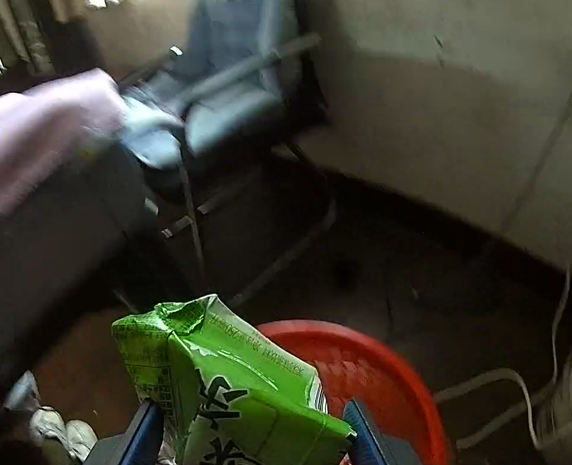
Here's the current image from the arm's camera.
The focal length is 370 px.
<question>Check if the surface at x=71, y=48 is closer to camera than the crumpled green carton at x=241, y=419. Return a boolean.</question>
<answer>False</answer>
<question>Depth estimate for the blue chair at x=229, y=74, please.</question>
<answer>Approximately 67 centimetres</answer>
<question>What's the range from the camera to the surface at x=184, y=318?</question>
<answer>Approximately 11 centimetres</answer>
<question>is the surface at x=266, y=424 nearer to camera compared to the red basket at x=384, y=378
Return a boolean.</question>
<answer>True</answer>
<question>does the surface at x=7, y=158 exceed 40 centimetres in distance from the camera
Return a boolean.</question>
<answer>False</answer>
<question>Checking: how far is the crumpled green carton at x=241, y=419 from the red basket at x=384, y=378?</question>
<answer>Approximately 18 centimetres</answer>
